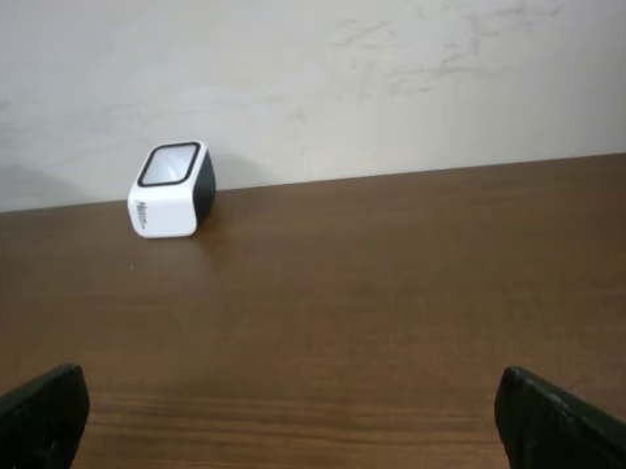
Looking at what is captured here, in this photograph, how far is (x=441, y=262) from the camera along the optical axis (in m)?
0.421

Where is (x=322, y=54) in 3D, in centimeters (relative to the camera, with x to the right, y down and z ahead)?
(1.2, -23.3, 54.5)

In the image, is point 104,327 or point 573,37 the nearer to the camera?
point 104,327

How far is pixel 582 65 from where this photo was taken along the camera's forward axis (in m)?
0.530

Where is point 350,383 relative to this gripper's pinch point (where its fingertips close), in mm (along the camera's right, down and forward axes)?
(32, 73, 212)

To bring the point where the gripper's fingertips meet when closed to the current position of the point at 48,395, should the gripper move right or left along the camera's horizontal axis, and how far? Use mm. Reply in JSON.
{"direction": "left", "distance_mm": 45}

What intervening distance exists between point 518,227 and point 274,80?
0.352 metres

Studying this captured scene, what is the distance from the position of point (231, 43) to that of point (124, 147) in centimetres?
23.4

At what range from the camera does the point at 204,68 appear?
0.565 meters

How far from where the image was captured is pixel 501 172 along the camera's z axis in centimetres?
58.0

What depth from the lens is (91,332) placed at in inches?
15.40

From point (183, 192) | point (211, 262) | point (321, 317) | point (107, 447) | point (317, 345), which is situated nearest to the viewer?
point (107, 447)

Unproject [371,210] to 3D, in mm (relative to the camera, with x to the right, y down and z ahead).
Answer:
(71, -30, 532)

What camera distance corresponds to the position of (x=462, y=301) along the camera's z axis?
368 mm

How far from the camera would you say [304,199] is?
23.00 inches

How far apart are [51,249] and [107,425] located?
35.0 centimetres

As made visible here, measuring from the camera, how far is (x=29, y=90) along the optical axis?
1.965ft

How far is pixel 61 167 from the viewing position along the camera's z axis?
0.659 metres

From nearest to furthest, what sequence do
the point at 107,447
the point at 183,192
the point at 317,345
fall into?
the point at 107,447 → the point at 317,345 → the point at 183,192

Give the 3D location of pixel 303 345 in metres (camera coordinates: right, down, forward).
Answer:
(-0.008, 0.091, 0.345)

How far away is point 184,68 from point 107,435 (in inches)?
18.23

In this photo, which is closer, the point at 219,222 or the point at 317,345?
the point at 317,345

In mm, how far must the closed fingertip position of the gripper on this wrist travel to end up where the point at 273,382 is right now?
235

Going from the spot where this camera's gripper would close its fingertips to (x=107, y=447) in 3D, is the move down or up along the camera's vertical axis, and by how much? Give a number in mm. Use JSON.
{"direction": "down", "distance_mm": 112}

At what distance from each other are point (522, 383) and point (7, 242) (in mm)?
707

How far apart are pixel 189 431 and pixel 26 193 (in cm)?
60.5
